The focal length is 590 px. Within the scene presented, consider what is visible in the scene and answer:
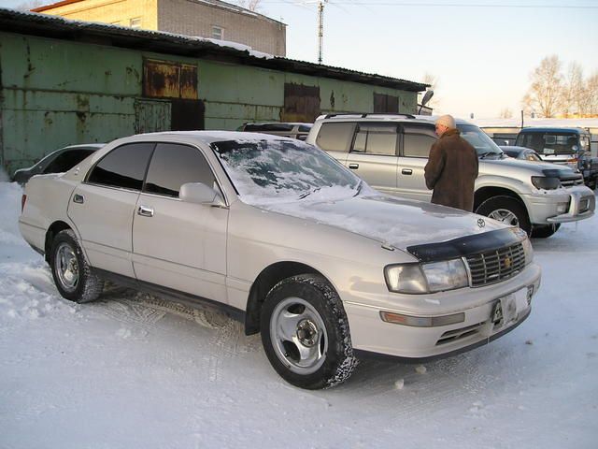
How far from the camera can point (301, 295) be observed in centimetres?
356

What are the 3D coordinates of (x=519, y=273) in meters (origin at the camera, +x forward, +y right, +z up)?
(3.93, 1.46, -0.32)

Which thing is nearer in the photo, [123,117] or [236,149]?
[236,149]

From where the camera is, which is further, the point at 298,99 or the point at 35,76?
the point at 298,99

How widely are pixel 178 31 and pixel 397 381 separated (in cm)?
2446

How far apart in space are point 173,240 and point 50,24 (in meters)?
8.61

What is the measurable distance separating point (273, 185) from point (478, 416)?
207cm

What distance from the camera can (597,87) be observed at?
7519 cm

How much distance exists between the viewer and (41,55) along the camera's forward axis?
460 inches

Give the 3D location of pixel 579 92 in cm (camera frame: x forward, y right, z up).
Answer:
(7506, 3550, 1672)

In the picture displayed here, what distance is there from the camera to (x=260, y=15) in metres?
29.6

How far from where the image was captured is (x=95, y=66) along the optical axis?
1262 cm

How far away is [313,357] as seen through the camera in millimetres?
3635

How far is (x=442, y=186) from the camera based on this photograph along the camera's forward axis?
6.17m

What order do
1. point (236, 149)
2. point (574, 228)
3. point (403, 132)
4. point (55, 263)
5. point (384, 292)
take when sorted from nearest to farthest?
point (384, 292) → point (236, 149) → point (55, 263) → point (403, 132) → point (574, 228)

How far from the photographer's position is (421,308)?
127 inches

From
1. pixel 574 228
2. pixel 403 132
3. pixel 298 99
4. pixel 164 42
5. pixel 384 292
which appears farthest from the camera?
pixel 298 99

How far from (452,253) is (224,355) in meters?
1.79

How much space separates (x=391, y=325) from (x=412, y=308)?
15cm

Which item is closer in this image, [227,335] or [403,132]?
[227,335]

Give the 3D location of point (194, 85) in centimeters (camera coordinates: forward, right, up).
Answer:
(1475, -259, 345)

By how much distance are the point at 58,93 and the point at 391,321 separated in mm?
10770

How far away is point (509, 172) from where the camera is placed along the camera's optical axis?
8180 millimetres
